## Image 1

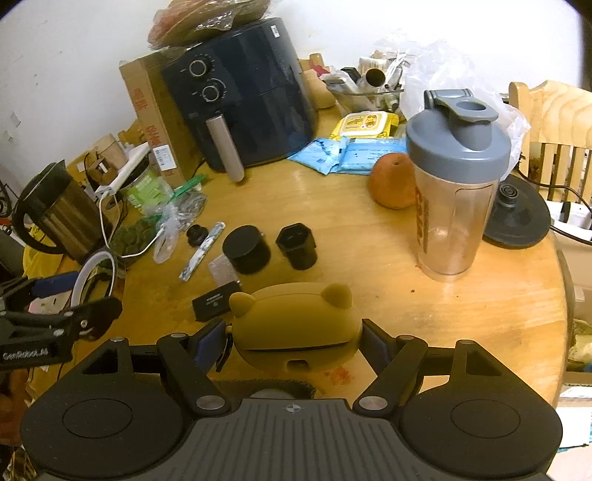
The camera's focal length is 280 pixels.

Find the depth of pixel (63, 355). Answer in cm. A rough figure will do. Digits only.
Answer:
12
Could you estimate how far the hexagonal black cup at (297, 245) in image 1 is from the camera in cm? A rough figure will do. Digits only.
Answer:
35
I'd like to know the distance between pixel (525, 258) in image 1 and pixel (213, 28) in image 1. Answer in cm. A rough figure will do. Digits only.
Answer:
56
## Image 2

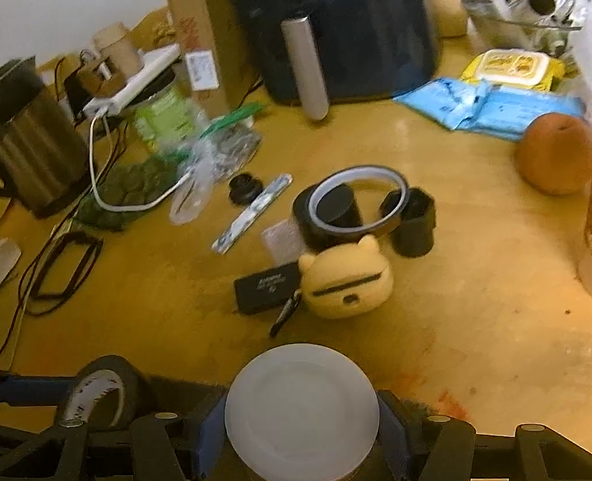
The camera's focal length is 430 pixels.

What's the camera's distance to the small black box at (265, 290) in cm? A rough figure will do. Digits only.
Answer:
37
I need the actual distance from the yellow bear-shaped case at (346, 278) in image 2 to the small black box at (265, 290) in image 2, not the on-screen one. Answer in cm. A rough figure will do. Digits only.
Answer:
8
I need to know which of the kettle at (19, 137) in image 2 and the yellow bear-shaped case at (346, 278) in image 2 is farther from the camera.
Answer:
kettle
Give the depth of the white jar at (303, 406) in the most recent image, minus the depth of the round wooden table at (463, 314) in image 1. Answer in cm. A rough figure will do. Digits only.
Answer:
-13
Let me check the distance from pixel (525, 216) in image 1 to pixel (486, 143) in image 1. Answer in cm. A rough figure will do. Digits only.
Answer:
22
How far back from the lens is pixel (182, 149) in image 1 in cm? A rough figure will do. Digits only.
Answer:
56
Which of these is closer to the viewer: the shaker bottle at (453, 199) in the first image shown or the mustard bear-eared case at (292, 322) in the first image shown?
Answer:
mustard bear-eared case
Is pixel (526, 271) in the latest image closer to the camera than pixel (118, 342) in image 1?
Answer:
no
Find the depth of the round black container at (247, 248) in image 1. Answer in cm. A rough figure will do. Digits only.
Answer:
36
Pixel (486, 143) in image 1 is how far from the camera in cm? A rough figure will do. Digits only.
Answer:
15
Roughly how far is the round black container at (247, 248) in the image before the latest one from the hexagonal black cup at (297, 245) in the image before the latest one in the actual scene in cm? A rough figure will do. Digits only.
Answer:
7
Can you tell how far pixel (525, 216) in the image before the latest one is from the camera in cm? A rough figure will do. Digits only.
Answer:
27
